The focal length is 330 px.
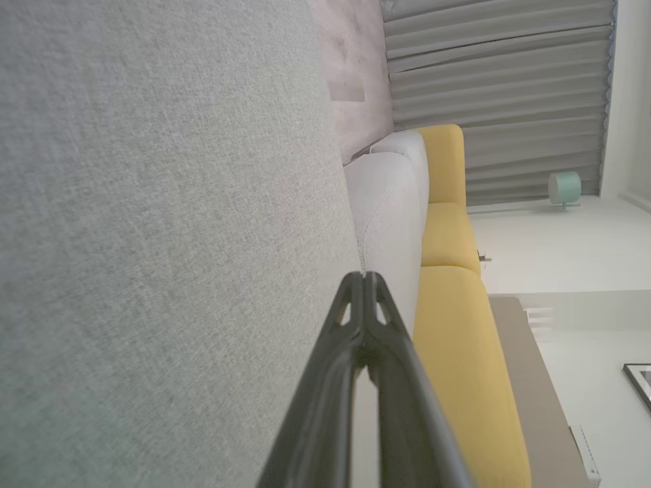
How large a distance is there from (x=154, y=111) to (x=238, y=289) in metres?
0.097

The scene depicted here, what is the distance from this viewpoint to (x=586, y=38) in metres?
2.682

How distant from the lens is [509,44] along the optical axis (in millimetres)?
2898

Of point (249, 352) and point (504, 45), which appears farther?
point (504, 45)

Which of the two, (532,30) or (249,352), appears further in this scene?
(532,30)

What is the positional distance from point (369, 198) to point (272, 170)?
1.951ft

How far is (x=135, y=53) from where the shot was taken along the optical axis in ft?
0.496

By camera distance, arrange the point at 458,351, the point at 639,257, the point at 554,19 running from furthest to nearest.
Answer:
1. the point at 554,19
2. the point at 639,257
3. the point at 458,351

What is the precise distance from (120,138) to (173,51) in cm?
6.1

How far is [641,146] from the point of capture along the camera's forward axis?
8.921 feet

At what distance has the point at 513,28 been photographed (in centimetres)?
284.6

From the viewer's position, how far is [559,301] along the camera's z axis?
68.68 inches

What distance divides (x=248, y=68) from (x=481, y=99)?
3557 millimetres

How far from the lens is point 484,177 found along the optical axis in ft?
11.134

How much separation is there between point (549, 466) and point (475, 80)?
324.8 centimetres

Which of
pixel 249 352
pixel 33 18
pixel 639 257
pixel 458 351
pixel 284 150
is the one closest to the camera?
pixel 33 18

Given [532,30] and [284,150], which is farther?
[532,30]

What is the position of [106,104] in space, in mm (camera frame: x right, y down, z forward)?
(-84, -54, 136)

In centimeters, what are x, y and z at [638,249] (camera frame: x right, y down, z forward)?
(212.0, 3.2, 197.6)

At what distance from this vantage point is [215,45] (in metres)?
0.203

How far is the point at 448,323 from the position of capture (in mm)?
1217

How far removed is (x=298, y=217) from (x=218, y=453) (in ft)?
0.538

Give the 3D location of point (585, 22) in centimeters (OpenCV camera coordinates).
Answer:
(227.4, -196.3, 264.7)
